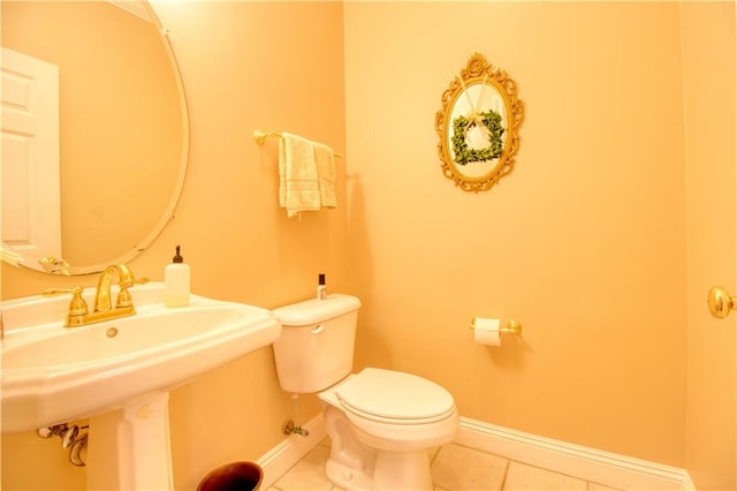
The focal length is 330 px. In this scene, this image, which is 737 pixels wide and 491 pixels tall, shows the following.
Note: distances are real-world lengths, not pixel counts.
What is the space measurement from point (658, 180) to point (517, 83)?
0.66 meters

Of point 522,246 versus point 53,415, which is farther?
point 522,246

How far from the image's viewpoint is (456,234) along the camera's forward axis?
157 cm

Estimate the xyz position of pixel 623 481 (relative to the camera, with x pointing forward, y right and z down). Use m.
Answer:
(1.28, 1.00, 0.92)

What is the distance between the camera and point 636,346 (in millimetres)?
1261

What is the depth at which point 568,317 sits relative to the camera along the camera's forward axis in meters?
1.36

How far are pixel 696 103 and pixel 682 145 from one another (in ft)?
0.51

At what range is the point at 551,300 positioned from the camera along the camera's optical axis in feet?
4.55

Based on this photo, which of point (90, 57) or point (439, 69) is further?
point (439, 69)

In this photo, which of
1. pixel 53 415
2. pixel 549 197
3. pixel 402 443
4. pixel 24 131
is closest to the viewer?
pixel 53 415

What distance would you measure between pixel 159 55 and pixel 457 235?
4.34ft

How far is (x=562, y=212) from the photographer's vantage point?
53.4 inches

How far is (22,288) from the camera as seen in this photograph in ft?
2.48

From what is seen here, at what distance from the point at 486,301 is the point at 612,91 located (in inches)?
37.9

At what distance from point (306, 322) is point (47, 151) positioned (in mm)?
887

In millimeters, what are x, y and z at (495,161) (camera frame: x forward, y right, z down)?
(1470, 568, -373)

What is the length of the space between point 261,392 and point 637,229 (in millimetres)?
1586

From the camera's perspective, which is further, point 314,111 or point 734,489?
point 314,111

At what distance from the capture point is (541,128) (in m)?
1.38

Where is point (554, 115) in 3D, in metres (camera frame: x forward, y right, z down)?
(1.36, 0.77, -0.53)

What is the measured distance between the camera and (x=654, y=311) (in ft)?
4.03

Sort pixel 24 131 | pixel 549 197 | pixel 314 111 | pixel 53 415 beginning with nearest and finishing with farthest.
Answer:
pixel 53 415 → pixel 24 131 → pixel 549 197 → pixel 314 111

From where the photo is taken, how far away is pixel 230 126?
121cm
